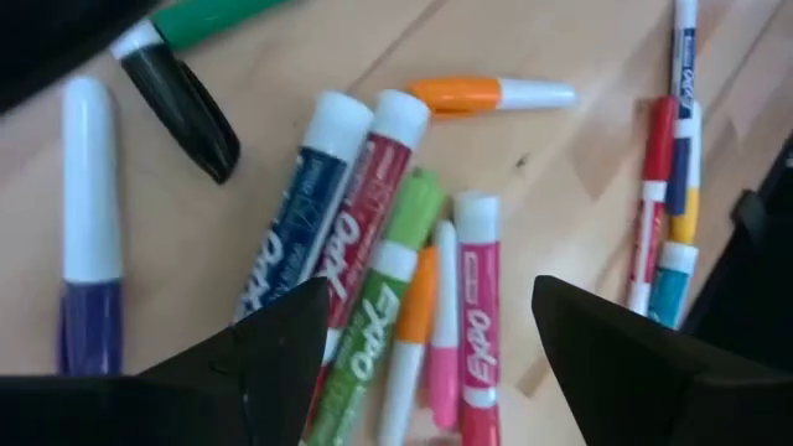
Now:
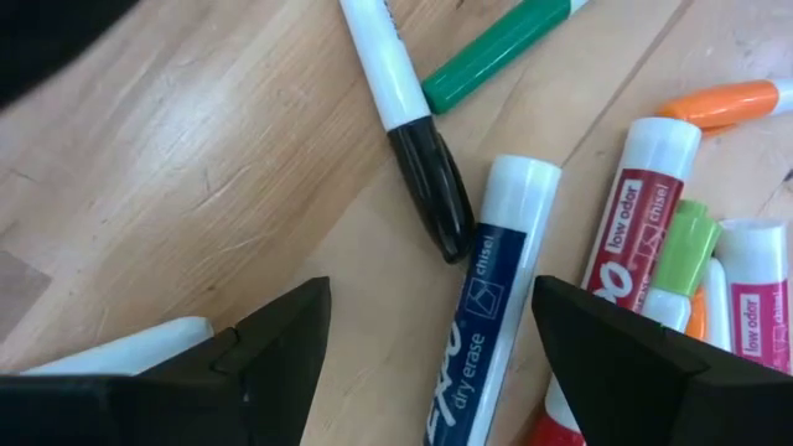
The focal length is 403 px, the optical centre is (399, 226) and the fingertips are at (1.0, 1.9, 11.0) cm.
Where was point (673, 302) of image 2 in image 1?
[404, 255]
